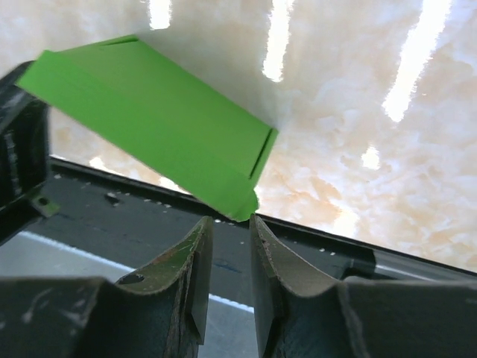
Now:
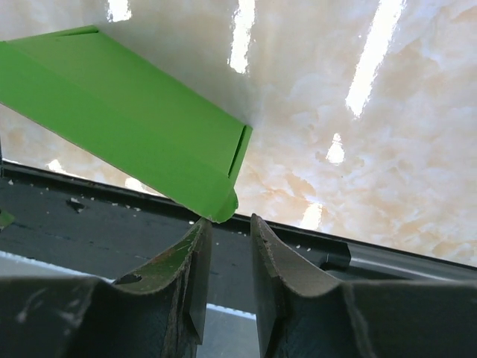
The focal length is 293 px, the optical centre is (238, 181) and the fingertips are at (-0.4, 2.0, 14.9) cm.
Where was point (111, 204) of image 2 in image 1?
[144, 200]
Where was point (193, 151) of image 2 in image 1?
[218, 151]
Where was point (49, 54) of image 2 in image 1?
[94, 61]
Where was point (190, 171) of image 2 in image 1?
[214, 170]
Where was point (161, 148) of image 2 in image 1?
[189, 148]
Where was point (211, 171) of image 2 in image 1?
[232, 172]
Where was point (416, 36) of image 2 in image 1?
[448, 39]
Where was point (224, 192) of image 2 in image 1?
[244, 192]
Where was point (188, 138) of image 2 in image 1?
[215, 139]
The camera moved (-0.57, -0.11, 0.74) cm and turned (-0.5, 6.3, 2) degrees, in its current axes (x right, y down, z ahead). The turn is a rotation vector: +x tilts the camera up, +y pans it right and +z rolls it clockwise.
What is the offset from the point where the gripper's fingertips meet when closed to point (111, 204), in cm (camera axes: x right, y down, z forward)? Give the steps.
Same point in image 1: (144, 200)
Lens distortion: small
Corrected for the turn = (144, 200) rotated by (0.5, -6.3, -2) degrees = (108, 202)
Disparity in x = 108 - 111 = -3 px, too small to triangulate
Depth ≈ 28.3 cm
Right of the camera ≈ -12.4 cm
Down from the camera ≈ 2.3 cm
From the fingertips = (right, down, depth) - fingertips = (-12.4, 2.3, 28.3) - (-0.4, 2.0, 14.9) = (-12.0, 0.3, 13.4) cm
Between the fingers? no
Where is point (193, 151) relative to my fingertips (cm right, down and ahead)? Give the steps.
Same point in image 1: (218, 151)
Lens distortion: small
Corrected for the turn = (218, 151) rotated by (0.5, -6.3, -2) degrees = (184, 149)
Disparity in x = 184 - 193 = -9 px, too small to triangulate
Depth ≈ 14.5 cm
Right of the camera = (x - centre x) × depth / focal length = (193 - 238) × 14.5 / 293 = -2.2 cm
Down from the camera = (y - centre y) × depth / focal length = (151 - 181) × 14.5 / 293 = -1.5 cm
From the fingertips = (right, down, depth) - fingertips = (-2.2, -1.5, 14.5) - (-0.4, 2.0, 14.9) = (-1.8, -3.5, -0.4) cm
Between the fingers? no
